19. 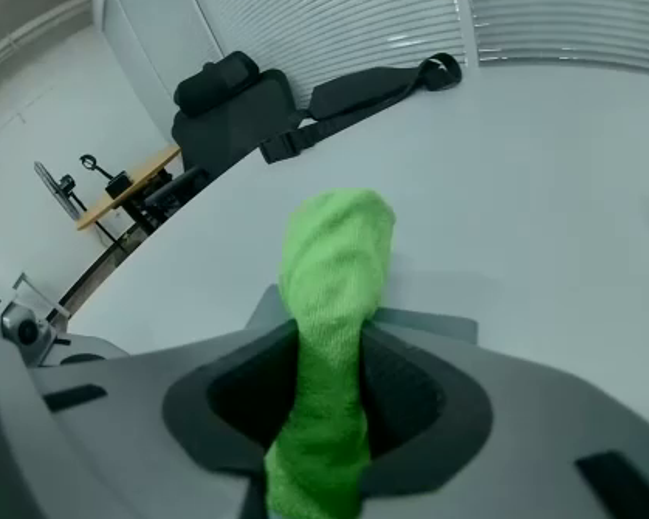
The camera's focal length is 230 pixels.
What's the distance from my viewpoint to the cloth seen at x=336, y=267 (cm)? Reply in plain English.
10.8 centimetres.

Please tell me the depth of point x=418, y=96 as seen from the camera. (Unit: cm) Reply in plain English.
38.1 centimetres, roughly.

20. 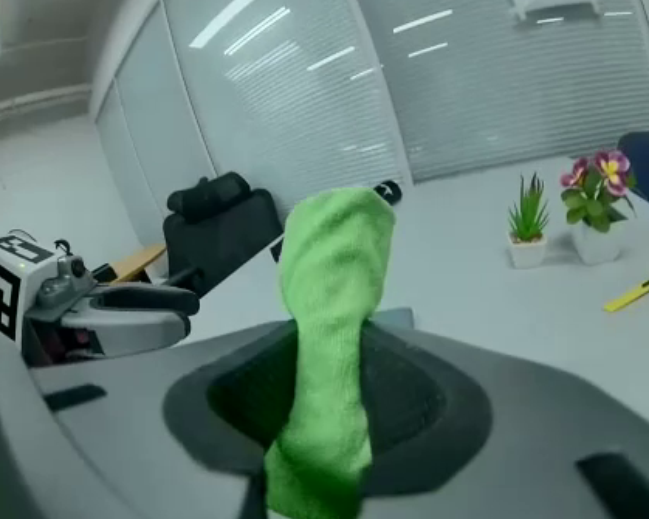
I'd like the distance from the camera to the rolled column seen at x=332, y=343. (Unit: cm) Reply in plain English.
10.3 centimetres from the camera.

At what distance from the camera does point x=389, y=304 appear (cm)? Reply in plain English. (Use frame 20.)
Looks like 34.8 centimetres.

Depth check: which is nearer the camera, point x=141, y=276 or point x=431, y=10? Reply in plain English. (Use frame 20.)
Going with point x=431, y=10.

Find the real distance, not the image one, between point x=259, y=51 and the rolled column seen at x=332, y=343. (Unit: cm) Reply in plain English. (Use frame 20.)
Straight line: 118.5 centimetres.

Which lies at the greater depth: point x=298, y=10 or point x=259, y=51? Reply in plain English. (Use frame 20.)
The farther one is point x=259, y=51.

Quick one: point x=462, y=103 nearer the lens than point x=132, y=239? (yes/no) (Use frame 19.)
yes

